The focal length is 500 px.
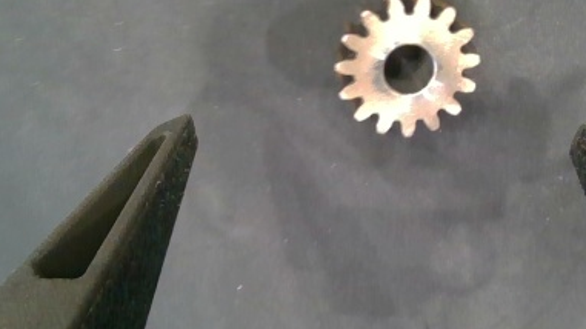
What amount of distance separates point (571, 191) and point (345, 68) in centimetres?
11.1

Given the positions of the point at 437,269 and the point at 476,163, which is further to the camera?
the point at 437,269

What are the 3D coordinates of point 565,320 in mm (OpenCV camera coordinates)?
(123, 71, 215)

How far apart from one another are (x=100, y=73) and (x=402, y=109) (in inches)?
4.02

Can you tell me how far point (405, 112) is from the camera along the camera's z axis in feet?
0.492

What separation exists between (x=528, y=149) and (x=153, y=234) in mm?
142

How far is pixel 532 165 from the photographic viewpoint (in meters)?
0.183

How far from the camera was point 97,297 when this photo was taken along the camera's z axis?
78 millimetres

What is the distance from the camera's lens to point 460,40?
0.140m

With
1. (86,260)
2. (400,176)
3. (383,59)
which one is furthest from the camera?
(400,176)

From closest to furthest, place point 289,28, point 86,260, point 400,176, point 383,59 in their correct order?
1. point 86,260
2. point 383,59
3. point 289,28
4. point 400,176

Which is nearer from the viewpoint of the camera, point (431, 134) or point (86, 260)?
point (86, 260)

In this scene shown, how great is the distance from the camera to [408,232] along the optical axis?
0.198 m

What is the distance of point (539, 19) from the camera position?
0.526 ft

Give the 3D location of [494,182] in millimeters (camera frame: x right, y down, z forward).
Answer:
(78, 7, 187)

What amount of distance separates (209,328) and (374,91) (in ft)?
0.434

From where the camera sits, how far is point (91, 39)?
0.170m

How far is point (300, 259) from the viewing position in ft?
0.671

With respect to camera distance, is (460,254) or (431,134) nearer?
(431,134)

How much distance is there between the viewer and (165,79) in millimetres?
175

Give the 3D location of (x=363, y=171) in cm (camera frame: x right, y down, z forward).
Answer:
(2.7, 0.3, 18.7)

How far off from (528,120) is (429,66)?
56mm

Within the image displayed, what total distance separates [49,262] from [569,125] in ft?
0.562
